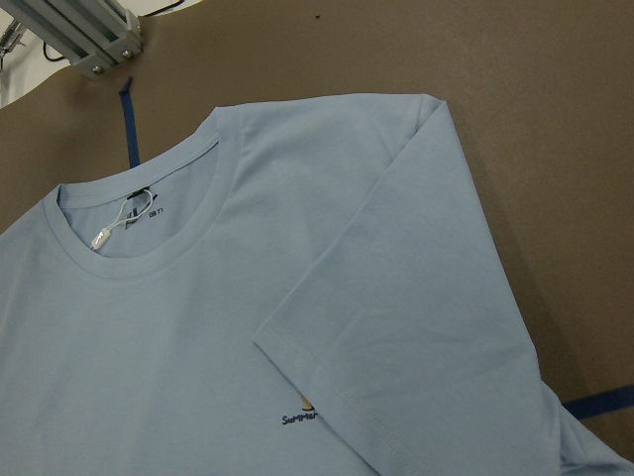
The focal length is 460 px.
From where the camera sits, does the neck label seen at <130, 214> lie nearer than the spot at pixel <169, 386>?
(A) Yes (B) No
B
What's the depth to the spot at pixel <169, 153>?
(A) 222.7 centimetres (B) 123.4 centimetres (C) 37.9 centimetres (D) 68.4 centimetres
C
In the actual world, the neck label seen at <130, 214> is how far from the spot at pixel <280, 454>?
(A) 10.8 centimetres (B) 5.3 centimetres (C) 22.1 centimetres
C
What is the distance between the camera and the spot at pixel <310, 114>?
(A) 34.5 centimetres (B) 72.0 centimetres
A
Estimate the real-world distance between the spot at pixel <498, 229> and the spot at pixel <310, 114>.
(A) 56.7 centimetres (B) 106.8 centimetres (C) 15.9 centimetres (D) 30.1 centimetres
C
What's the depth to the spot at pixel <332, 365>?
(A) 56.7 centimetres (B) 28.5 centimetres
B
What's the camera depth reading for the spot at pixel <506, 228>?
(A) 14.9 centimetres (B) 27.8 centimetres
B
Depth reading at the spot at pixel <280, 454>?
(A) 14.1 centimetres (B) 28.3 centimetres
B
